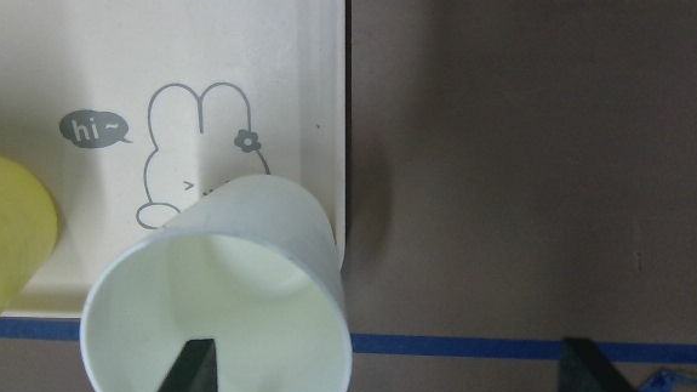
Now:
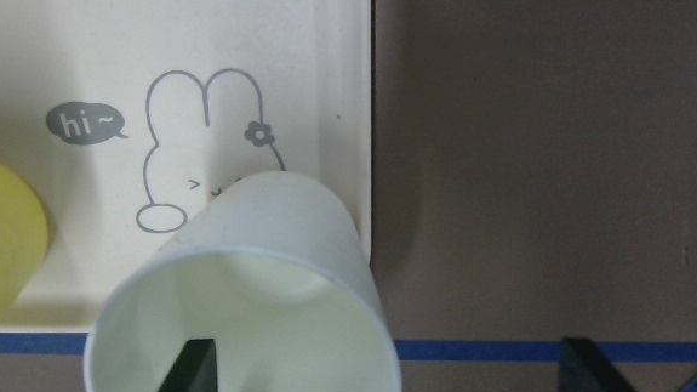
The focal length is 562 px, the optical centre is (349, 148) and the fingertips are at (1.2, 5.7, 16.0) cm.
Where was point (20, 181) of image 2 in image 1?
[34, 179]
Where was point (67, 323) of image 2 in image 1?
[69, 310]
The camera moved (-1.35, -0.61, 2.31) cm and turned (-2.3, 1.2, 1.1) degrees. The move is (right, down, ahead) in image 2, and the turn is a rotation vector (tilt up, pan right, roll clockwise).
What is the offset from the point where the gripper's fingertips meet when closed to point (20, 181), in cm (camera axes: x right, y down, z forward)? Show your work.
In image 1: (34, 179)
Lens distortion: small
Without the rotation = (34, 179) rotated by (2.3, -1.2, -1.1) degrees = (19, 163)
Disparity in y = 163 - 181 = -18 px
Pixels from centre = 163 - 148 = 15 px
Depth = (focal length * move down - pixels from centre * move ahead) / disparity = (562 * (-0.61) - 15 * 2.31) / (-18) = (-342.82 - 34.65) / (-18) = -377.47 / (-18) = 21.0 cm
Right of the camera = (x - centre x) * depth / focal length = (20 - 349) * 21.0 / 562 = -12.3 cm
Down from the camera = (y - centre y) * depth / focal length = (181 - 148) * 21.0 / 562 = 1.2 cm
Offset = (right, down, depth) - fingertips = (-12.3, 1.2, 21.0) - (1.2, 5.7, 16.0) = (-13.5, -4.5, 5.0) cm
Between the fingers? no
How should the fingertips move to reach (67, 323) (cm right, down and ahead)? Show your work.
In image 1: (69, 310)
Lens distortion: small
Without the rotation = (69, 310) rotated by (2.3, -1.2, -1.1) degrees = (60, 293)
Disparity in y = 293 - 323 = -30 px
Pixels from centre = 293 - 148 = 145 px
Depth = (focal length * move down - pixels from centre * move ahead) / disparity = (562 * (-0.61) - 145 * 2.31) / (-30) = (-342.82 - 334.95) / (-30) = -677.77 / (-30) = 22.6 cm
Right of the camera = (x - centre x) * depth / focal length = (67 - 349) * 22.6 / 562 = -11.3 cm
Down from the camera = (y - centre y) * depth / focal length = (323 - 148) * 22.6 / 562 = 7.0 cm
Offset = (right, down, depth) - fingertips = (-11.3, 7.0, 22.6) - (1.2, 5.7, 16.0) = (-12.5, 1.3, 6.6) cm
Between the fingers? no
